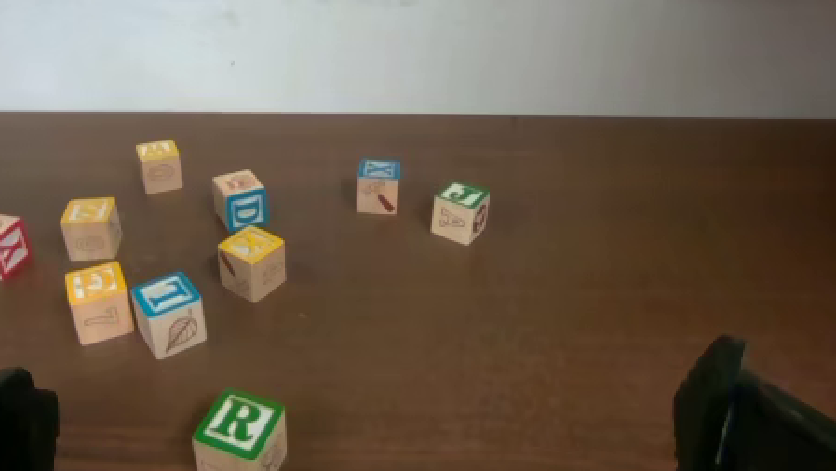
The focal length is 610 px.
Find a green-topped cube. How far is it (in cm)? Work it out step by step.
Location: (239, 440)
Opposite edges: (200, 428), (284, 461)
Size in the image = √((284 − 200)² + (461 − 428)²) = 90 px
Actual size ≈ 4.0 cm
Depth = focal length × actual size / size in the image = 610 × 4.0 / 90 = 27.1 cm
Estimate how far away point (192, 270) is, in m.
0.396
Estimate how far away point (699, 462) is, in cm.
8.7
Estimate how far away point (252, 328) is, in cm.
35.1
